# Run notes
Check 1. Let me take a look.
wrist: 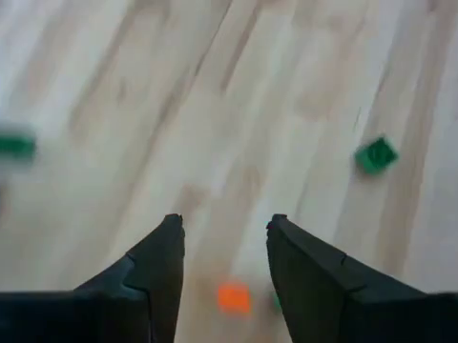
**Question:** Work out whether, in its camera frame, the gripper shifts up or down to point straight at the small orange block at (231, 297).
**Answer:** Down.

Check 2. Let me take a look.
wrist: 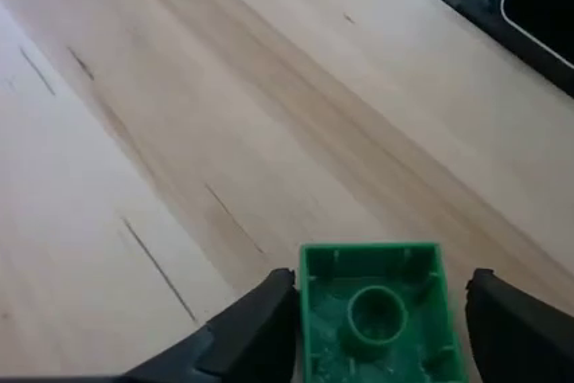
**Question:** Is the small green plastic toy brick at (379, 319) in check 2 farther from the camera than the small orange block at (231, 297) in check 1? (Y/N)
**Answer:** N.

